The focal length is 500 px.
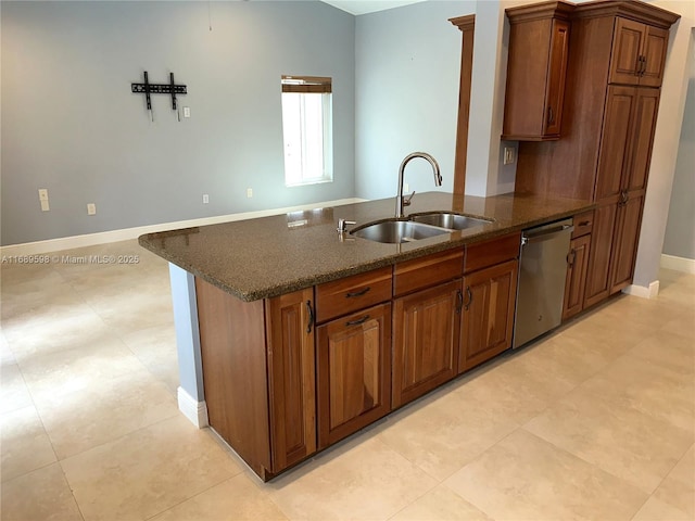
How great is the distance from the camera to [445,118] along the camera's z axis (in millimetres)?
6379

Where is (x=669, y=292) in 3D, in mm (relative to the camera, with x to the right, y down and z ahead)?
(2664, 265, 4156)

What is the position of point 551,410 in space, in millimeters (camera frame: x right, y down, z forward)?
(994, 734, 2451)

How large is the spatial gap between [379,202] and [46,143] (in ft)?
12.5

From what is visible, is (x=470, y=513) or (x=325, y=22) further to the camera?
(x=325, y=22)

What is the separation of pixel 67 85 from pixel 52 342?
3.11 m

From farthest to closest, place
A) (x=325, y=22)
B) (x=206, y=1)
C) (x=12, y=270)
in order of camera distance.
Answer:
(x=325, y=22) > (x=206, y=1) > (x=12, y=270)

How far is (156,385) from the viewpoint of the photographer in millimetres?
2707

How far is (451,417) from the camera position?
7.83ft

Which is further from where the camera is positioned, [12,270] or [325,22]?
[325,22]

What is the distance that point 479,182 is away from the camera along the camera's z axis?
3445 millimetres

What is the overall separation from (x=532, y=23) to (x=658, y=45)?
1082 millimetres

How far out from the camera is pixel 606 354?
3053 millimetres

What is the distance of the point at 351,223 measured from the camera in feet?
7.98

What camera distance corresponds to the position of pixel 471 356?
267 centimetres

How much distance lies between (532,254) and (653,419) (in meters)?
1.00

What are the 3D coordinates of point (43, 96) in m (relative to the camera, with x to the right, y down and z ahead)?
(-3.01, -1.63, 4.98)

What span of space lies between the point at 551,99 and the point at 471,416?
6.74ft

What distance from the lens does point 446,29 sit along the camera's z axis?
6.11 metres

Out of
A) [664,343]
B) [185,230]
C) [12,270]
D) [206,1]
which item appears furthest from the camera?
[206,1]

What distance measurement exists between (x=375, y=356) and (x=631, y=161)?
268cm

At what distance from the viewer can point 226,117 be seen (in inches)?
247

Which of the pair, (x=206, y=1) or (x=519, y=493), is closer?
(x=519, y=493)
